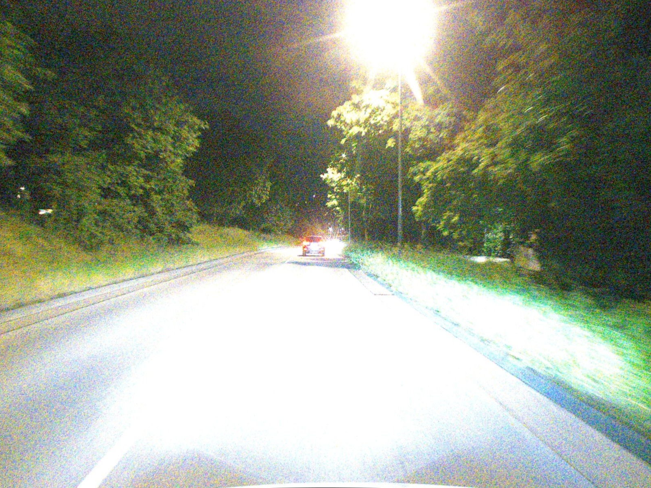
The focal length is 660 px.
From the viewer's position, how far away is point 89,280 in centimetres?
1597

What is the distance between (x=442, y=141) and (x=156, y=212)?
12654mm

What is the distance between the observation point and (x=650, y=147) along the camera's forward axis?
7.28 metres

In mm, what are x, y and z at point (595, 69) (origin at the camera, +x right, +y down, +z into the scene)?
(3237, -2002, 7897)

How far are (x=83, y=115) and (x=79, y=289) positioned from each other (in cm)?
883

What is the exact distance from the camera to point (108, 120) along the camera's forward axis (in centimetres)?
2307

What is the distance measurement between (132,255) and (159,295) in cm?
456

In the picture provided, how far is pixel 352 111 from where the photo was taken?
28.7m

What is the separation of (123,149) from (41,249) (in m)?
6.91

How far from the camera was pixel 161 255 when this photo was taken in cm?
2372

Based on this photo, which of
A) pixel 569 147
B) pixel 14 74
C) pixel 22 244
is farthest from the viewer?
pixel 22 244

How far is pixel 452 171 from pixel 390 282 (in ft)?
21.5

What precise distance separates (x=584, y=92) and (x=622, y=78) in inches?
21.8

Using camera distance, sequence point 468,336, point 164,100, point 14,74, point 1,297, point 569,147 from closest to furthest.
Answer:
1. point 569,147
2. point 468,336
3. point 1,297
4. point 14,74
5. point 164,100

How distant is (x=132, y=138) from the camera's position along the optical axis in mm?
23597

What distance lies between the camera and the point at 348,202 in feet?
232

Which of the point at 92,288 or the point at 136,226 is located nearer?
the point at 92,288

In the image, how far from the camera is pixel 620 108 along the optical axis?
7934mm

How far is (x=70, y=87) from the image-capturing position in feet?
72.3

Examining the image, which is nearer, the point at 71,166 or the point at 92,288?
the point at 92,288

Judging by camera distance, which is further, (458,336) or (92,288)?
(92,288)

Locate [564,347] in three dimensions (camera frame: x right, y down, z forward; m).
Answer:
(2.48, 1.03, 6.84)

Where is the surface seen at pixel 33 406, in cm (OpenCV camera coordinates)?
(-255, 135, 573)
